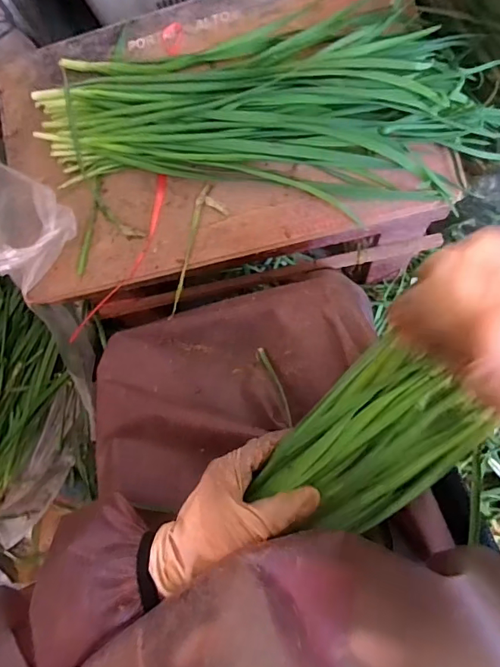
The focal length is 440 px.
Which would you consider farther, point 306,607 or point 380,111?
point 380,111

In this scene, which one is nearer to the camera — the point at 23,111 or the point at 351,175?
the point at 351,175

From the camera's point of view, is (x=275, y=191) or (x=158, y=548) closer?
(x=158, y=548)

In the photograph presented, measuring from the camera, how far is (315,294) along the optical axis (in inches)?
15.73

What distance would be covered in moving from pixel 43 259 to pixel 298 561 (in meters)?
0.421

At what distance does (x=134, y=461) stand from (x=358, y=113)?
0.418 metres

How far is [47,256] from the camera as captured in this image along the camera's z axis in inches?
19.61

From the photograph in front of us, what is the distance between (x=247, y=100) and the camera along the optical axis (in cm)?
46.5

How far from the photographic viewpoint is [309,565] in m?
0.248

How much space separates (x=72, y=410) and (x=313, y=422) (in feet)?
1.664

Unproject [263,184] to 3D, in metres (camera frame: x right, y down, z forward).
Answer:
(0.014, -0.162, 0.484)

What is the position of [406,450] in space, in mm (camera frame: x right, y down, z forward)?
(107, 81, 301)

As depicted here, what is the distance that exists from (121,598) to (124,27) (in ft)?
1.970

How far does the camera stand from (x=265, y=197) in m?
0.487

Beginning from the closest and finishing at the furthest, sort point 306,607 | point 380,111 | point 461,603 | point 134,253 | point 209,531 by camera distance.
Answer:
point 461,603, point 306,607, point 209,531, point 380,111, point 134,253

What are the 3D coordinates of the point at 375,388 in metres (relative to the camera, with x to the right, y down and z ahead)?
(0.081, 0.036, 0.284)

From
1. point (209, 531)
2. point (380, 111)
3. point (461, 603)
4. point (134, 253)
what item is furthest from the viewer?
point (134, 253)

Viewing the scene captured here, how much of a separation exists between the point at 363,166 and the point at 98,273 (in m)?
0.312

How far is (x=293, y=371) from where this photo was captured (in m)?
0.406

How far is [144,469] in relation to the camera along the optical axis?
450 millimetres

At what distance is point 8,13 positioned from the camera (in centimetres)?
57.4

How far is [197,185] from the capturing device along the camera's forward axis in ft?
1.635

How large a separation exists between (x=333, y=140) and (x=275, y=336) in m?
0.212
